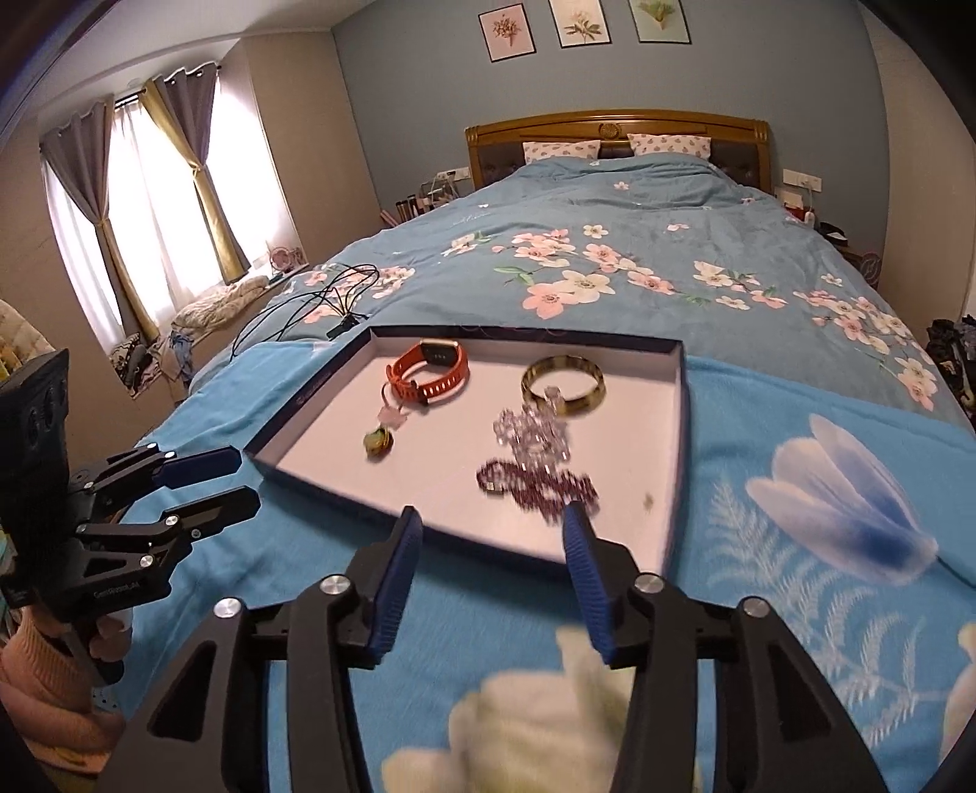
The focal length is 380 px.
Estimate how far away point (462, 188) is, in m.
2.19
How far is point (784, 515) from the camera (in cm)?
15.8
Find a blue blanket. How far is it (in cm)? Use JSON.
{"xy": [794, 474], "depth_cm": 17.4}
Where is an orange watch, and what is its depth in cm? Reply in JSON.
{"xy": [428, 351], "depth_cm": 32.4}
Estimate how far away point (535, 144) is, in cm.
166.1
